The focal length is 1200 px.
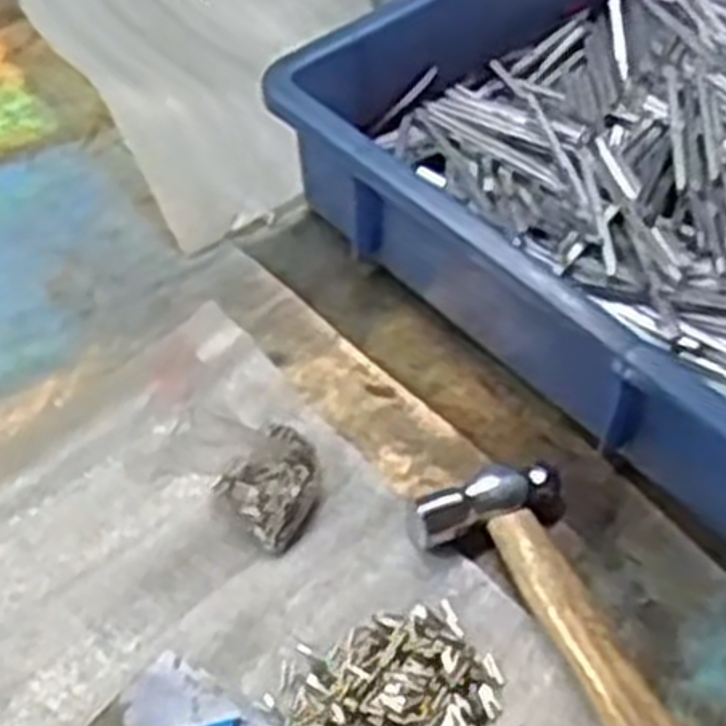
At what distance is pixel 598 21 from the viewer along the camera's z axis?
0.641 metres

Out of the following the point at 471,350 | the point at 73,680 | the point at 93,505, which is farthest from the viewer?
the point at 471,350

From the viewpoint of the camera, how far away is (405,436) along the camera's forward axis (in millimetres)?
500

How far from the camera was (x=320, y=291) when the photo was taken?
21.82 inches

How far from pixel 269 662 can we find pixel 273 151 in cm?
27.4

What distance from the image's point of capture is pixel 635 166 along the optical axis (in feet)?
1.845

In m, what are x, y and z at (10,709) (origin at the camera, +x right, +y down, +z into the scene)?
(-0.122, 0.120, 0.409)

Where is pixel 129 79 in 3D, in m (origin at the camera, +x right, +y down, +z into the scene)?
(-0.116, -0.141, 0.589)

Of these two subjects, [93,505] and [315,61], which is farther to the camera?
[315,61]

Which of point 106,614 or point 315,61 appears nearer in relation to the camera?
point 106,614

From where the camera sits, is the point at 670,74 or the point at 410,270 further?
the point at 670,74

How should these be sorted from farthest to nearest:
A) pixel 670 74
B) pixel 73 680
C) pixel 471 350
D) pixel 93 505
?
pixel 670 74 → pixel 471 350 → pixel 93 505 → pixel 73 680

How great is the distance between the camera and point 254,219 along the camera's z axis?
1.908 feet

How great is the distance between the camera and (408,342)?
0.532 meters

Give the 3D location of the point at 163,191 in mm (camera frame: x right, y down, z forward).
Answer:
(-96, -82, 568)

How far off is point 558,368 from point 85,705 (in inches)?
9.11

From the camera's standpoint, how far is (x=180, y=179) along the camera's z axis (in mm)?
572

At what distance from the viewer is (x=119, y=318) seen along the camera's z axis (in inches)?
21.27

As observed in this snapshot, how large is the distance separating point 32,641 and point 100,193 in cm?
24.8

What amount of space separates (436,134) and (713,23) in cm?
16.9

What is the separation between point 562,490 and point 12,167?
0.322m

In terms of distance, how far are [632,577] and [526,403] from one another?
0.090 meters

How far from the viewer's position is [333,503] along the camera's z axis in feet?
1.560
